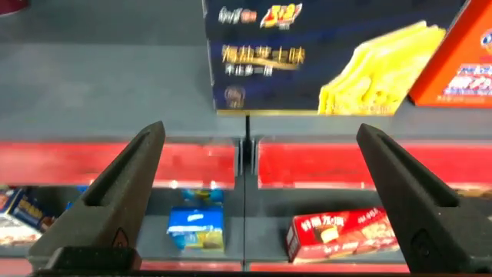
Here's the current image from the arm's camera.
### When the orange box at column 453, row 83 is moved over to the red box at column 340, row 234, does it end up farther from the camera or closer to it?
farther

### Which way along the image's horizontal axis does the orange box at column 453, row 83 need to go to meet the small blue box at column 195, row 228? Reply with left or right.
left

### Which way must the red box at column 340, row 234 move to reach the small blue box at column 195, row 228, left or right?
left

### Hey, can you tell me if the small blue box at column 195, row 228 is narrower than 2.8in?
no

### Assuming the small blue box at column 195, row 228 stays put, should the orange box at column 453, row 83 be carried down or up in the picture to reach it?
down

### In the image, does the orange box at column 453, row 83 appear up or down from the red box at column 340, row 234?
up

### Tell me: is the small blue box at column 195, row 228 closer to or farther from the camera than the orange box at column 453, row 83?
farther

